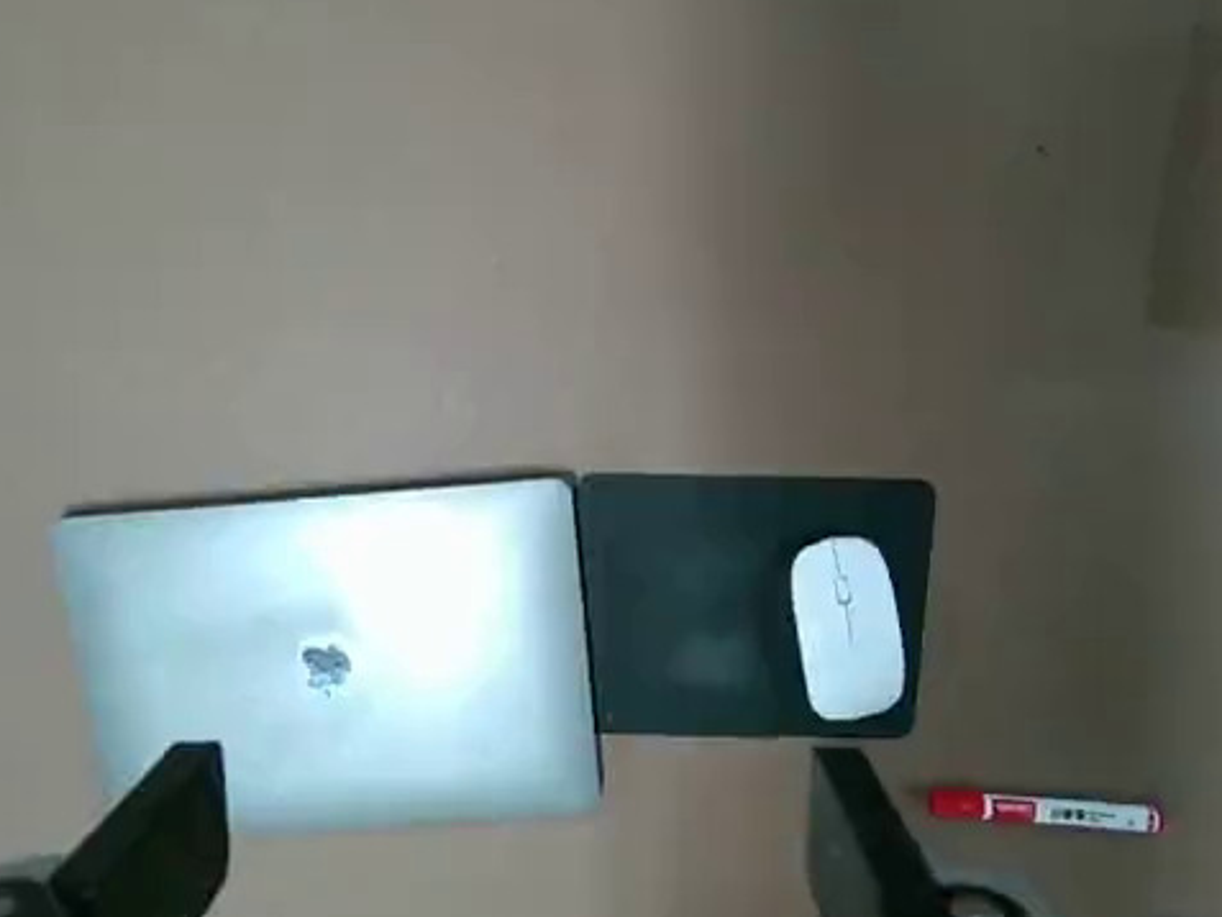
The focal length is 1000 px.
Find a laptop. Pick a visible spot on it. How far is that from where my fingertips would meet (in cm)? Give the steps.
Where the fingertips would meet: at (525, 759), depth: about 15.6 cm
Laptop: at (377, 646), depth: about 59.1 cm
Ahead = object depth - fingertip depth = 59.1 - 15.6 = 43.5 cm
Right of the fingertips: about -11.1 cm
Down from the fingertips: about 7.4 cm
Straight-line distance = sqrt(ahead^2 + right^2 + down^2) = sqrt(43.5^2 + (-11.1)^2 + 7.4^2) = 45.5 cm
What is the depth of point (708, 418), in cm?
57.0
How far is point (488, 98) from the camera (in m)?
0.536
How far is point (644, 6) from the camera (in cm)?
52.6
